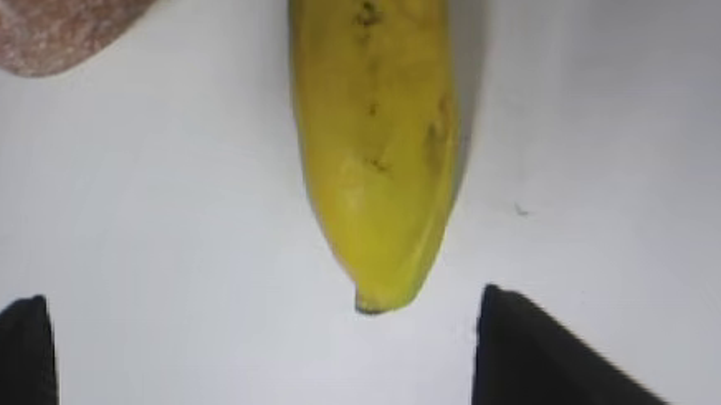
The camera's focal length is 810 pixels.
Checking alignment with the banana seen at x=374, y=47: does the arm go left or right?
right
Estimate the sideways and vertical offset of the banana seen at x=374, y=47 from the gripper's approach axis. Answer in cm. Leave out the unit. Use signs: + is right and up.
2.7, 2.5
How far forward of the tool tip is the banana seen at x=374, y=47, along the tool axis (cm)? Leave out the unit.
7.8
